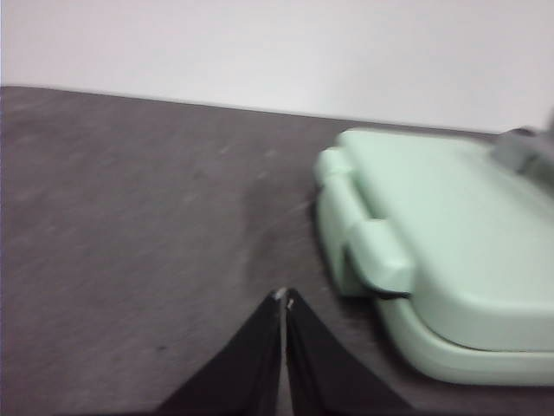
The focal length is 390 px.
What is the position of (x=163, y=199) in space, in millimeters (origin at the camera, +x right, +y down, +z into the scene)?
(-122, -9, 400)

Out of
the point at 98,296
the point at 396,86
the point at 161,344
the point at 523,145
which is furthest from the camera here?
the point at 396,86

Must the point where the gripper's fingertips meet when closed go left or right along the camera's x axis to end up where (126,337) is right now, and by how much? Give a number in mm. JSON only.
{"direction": "left", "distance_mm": 101}

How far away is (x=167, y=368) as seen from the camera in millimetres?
238

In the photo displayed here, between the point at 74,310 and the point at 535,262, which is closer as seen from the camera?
the point at 535,262

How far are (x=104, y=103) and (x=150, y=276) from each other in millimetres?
425

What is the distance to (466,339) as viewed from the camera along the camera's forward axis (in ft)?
0.669

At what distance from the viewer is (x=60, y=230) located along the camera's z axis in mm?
335

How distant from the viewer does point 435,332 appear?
0.687 ft

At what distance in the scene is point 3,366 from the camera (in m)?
0.225

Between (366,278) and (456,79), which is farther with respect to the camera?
(456,79)

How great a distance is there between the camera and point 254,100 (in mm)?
698

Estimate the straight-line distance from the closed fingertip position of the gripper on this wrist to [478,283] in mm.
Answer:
132

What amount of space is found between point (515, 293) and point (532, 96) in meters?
0.696

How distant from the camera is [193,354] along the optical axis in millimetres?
249

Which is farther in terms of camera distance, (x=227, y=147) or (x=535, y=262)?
(x=227, y=147)

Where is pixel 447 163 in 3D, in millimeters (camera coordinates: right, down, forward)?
(145, -40, 350)

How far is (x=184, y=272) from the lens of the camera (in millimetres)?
312

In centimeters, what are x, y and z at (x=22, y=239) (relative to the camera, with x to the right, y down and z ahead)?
(-21.1, 2.5, 32.0)

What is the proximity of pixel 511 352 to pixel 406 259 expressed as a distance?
7.1cm

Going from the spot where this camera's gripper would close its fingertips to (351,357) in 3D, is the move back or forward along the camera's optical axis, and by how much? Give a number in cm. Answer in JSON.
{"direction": "back", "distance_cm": 4.1}

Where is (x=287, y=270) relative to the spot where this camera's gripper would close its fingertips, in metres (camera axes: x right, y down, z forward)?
(0.003, 0.023, 0.206)

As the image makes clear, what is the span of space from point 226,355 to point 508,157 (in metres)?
0.341

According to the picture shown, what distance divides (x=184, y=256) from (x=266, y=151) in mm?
252

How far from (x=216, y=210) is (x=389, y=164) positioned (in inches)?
6.85

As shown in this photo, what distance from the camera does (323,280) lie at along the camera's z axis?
0.325m

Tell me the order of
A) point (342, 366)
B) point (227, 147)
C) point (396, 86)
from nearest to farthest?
point (342, 366) < point (227, 147) < point (396, 86)
